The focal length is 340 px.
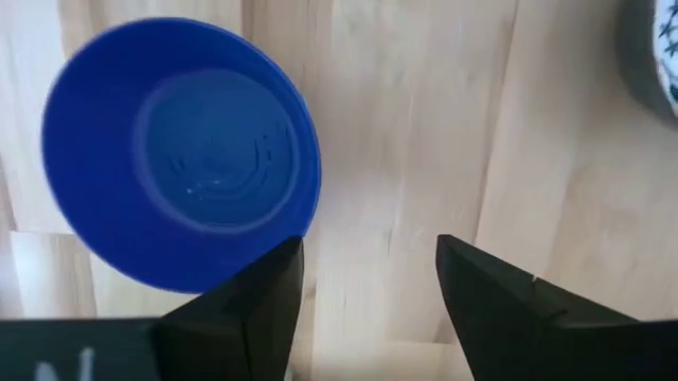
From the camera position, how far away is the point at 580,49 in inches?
6.88

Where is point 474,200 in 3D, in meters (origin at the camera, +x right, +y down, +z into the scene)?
(0.075, 0.004, 0.194)

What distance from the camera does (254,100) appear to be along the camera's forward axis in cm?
18.0

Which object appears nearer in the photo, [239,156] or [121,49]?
[121,49]

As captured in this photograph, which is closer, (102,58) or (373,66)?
(102,58)

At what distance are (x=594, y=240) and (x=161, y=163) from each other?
0.830 feet

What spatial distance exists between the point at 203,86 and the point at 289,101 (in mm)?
47

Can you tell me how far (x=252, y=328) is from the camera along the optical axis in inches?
2.43

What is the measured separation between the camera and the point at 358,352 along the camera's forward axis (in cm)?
21.9

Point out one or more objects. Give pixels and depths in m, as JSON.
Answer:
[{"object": "dark blue bowl", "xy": [182, 153], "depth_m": 0.186}]

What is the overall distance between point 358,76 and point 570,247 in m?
0.159

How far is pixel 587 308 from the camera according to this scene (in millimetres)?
62

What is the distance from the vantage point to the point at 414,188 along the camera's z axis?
0.192 m

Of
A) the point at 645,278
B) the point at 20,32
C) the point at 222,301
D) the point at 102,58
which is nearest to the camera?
the point at 222,301

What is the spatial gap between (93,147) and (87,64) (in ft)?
0.134

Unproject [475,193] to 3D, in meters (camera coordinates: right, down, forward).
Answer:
(0.075, -0.001, 0.193)

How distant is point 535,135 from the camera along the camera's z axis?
18.5cm

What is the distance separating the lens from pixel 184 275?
165 millimetres
